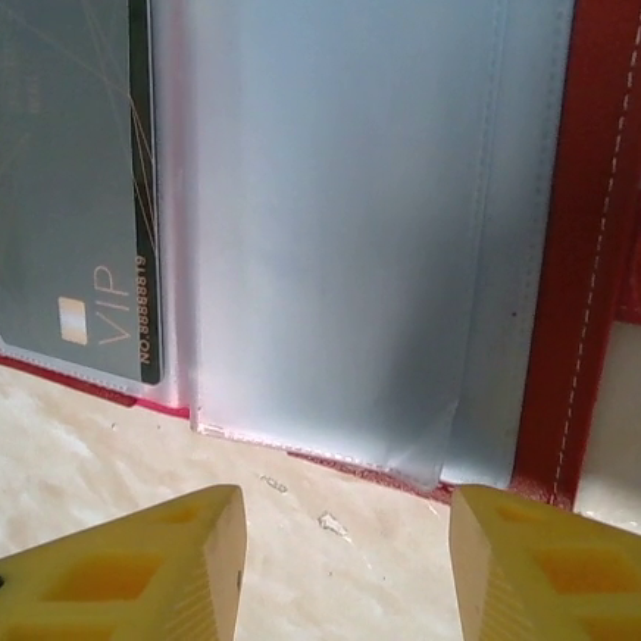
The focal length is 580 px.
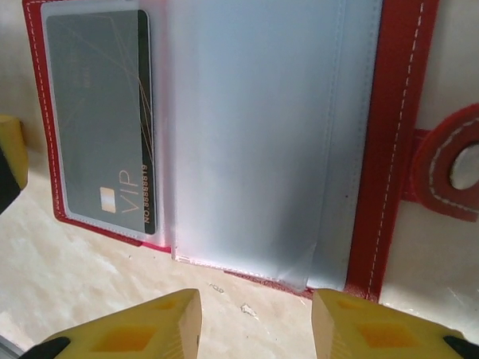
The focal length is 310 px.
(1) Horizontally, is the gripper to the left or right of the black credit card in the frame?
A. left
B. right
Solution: B
